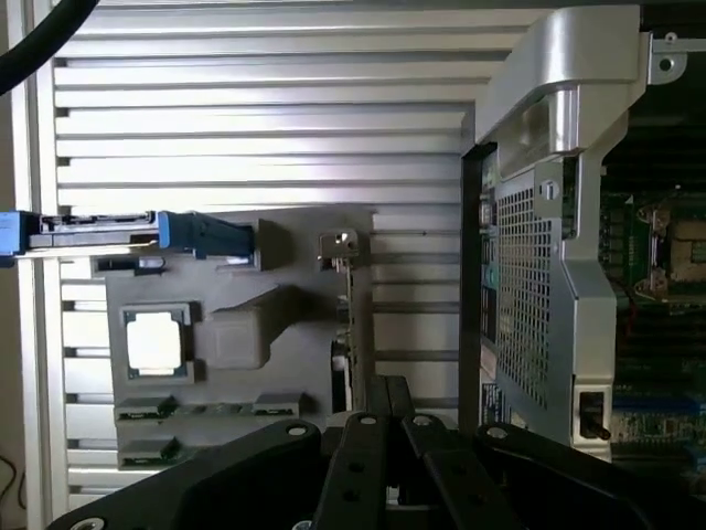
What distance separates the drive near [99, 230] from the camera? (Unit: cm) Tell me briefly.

19.8 centimeters, roughly.

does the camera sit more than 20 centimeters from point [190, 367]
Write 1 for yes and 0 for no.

1

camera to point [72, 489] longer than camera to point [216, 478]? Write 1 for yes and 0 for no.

1

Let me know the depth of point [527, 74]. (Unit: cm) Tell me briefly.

19.1 centimeters from the camera.

